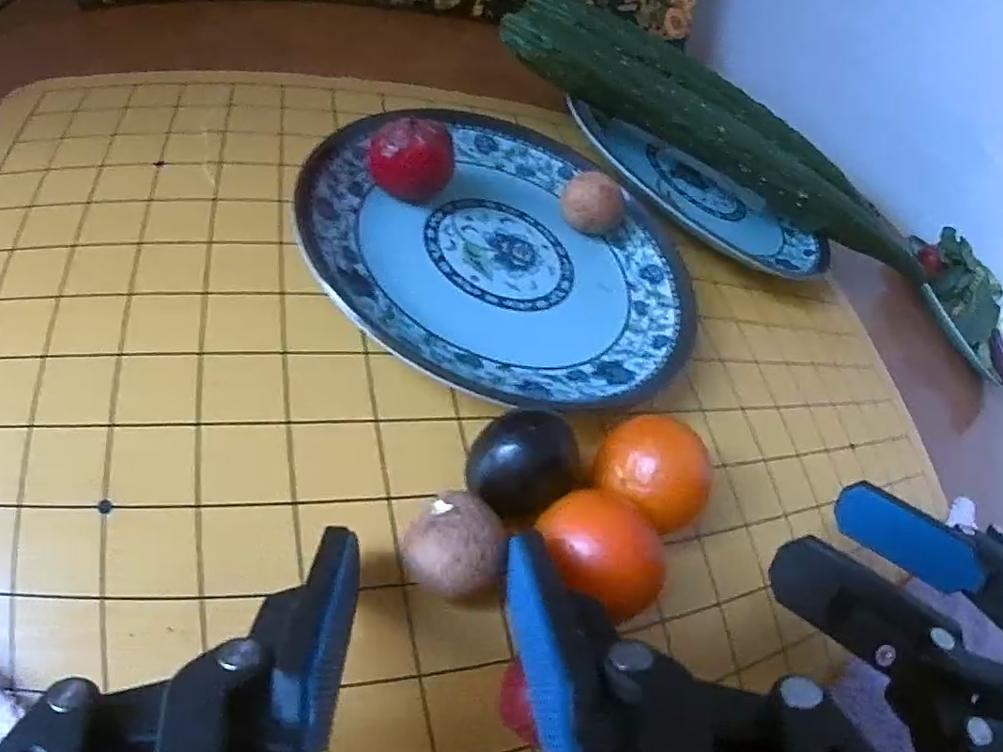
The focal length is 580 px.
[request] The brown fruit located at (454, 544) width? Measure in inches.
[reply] Probably around 0.9 inches.
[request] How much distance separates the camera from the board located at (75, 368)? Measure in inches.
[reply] About 5.4 inches from the camera.
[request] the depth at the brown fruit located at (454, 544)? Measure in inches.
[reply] About 4.7 inches.
